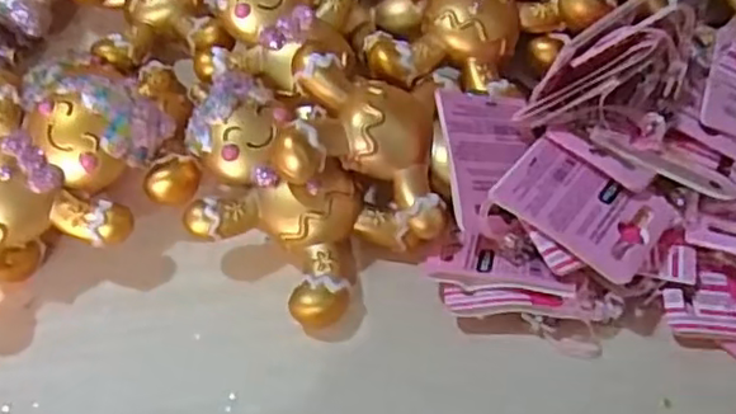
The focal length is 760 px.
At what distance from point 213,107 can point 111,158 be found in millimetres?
48

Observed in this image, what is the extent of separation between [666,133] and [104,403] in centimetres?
25.2

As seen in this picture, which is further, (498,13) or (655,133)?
(498,13)

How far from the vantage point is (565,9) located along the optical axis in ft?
1.13

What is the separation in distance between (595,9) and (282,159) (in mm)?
157

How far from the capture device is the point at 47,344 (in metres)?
0.32

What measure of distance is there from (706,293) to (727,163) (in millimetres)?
54

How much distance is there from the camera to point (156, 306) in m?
0.33

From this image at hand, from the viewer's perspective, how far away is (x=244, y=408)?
0.30m

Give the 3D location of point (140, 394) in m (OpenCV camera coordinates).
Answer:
(-0.092, 0.075, 0.307)

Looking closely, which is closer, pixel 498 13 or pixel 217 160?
pixel 217 160

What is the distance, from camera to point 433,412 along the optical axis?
29.1 cm

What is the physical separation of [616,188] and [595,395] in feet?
0.27

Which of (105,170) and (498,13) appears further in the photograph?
(498,13)

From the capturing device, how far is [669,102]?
1.043 feet

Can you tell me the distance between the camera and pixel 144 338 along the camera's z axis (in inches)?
12.69

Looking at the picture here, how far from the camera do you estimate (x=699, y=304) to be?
0.30 m

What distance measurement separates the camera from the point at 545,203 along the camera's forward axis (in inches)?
11.80

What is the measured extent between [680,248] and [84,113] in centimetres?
25.1

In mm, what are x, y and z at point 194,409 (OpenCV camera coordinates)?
(-68, 80, 300)

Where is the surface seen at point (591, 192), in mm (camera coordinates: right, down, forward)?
(90, -6, 306)
